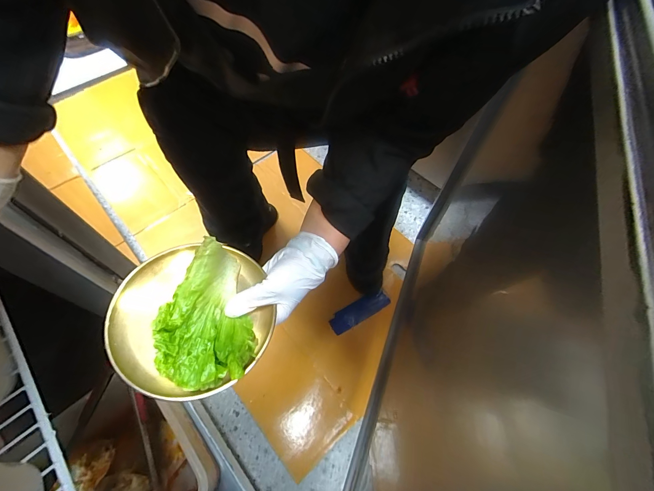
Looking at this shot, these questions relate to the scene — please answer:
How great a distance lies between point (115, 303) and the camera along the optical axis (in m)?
0.320

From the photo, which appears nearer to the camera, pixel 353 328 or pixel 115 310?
pixel 115 310

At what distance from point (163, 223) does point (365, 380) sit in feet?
2.502

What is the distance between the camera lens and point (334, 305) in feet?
2.673

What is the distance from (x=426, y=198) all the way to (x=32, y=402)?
101.2 centimetres

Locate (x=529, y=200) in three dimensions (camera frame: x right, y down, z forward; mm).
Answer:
(445, -98, 672)

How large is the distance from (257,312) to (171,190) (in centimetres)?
85.9

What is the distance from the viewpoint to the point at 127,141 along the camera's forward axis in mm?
1121

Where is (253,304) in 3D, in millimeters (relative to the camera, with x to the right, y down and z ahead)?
(-81, 65, 340)

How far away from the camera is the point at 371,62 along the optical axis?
189 millimetres

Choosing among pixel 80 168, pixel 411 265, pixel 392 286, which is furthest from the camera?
pixel 80 168

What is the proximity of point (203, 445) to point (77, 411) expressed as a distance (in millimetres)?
199

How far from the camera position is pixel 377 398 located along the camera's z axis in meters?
0.572

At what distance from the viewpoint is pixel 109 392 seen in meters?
0.581

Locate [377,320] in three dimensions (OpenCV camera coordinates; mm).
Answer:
(131, 195, 796)

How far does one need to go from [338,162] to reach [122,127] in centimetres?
110.8

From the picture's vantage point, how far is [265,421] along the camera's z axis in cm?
68.6

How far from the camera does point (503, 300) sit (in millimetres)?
614

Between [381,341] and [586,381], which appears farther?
[381,341]

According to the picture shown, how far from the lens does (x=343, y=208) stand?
0.362 m

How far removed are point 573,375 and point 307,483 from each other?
55.0 cm

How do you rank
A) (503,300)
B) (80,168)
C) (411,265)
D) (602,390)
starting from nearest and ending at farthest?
(602,390), (503,300), (411,265), (80,168)

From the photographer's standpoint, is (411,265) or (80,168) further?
(80,168)
